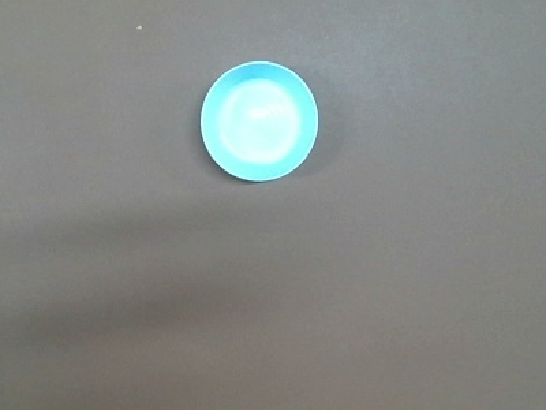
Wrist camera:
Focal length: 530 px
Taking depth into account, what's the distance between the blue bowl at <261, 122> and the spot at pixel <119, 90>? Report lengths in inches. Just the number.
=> 6.2
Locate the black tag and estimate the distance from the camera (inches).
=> Not visible.
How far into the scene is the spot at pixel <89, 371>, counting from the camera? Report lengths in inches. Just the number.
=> 24.2
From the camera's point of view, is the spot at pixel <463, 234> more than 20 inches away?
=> Yes.
